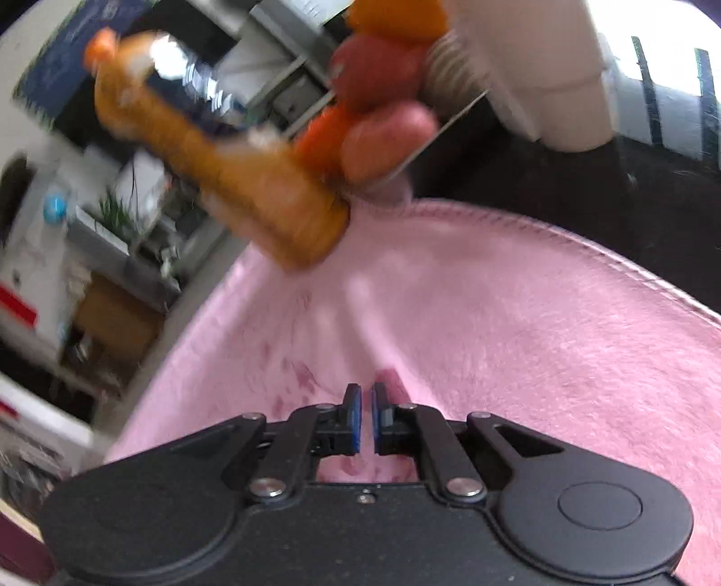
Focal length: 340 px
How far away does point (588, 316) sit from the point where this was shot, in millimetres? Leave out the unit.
116
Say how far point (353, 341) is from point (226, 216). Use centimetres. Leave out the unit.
13.9
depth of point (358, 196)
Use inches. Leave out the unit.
9.5
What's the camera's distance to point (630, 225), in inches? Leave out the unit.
4.7
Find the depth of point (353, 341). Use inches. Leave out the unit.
7.6
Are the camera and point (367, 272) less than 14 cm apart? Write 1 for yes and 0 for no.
0
